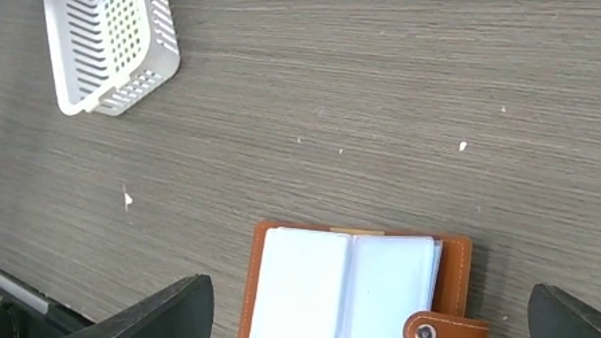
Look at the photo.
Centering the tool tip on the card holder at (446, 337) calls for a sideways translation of 3.5 cm right.
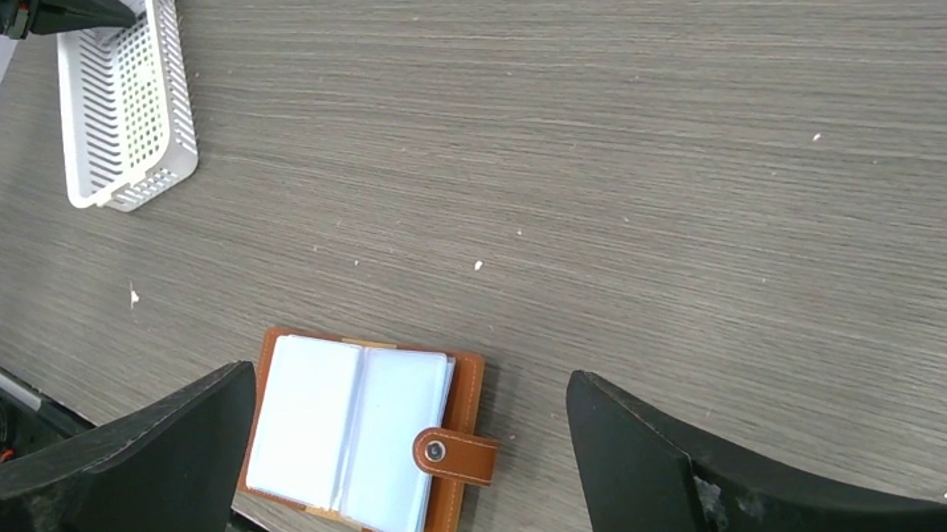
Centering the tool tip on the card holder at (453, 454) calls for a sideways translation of 2.0 cm right.
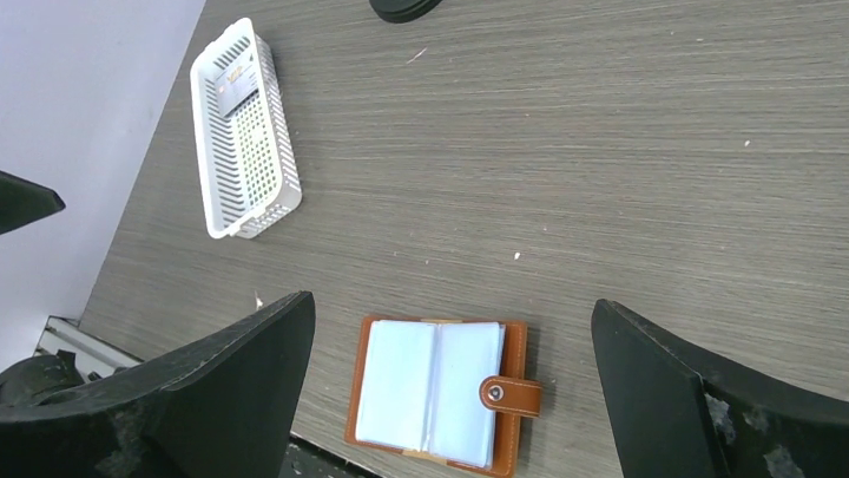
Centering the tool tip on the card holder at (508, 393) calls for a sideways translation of 3.5 cm right.
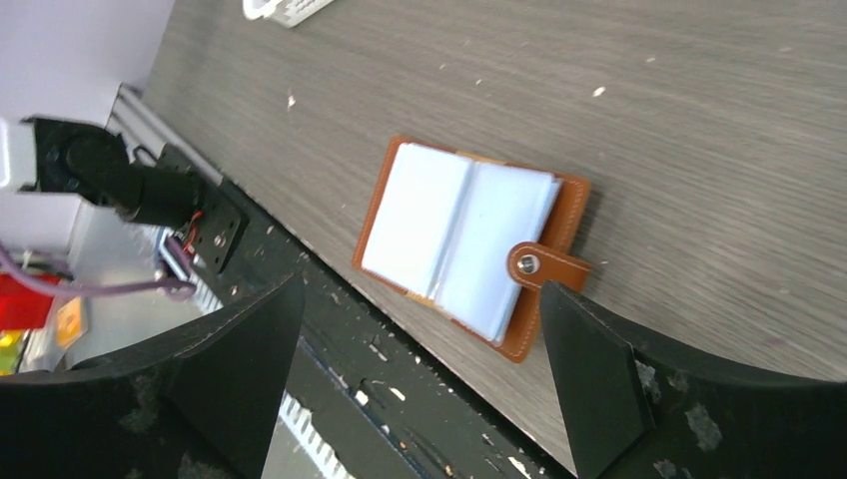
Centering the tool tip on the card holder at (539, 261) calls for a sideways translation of 5.7 cm right.
